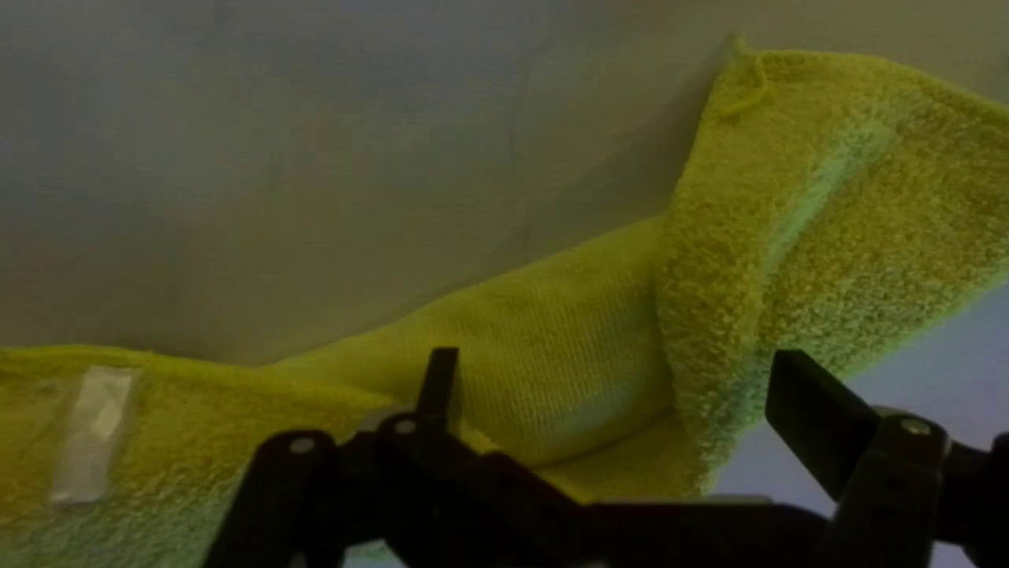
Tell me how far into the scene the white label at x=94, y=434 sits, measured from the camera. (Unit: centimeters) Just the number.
15.9
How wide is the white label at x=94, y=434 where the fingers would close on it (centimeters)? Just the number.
1.4
